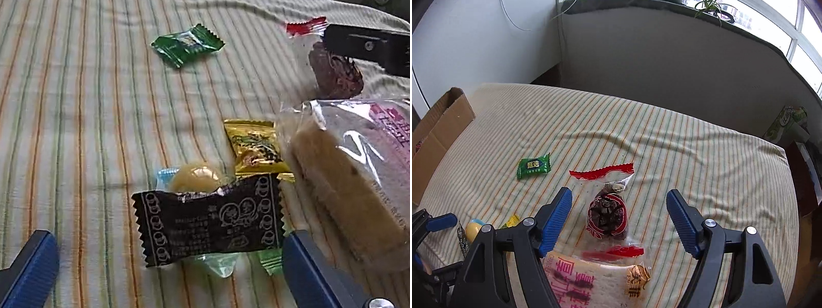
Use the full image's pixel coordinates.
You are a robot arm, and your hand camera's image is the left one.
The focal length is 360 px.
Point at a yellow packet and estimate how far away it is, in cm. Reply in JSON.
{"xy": [256, 149], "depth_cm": 16.6}
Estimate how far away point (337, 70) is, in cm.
21.4
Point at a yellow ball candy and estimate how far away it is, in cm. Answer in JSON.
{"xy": [196, 176], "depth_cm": 13.4}
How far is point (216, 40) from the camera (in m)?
0.224
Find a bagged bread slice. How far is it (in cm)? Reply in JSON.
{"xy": [370, 172], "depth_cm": 14.4}
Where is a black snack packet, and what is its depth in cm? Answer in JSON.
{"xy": [213, 222], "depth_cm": 11.7}
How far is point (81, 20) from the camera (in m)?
0.203
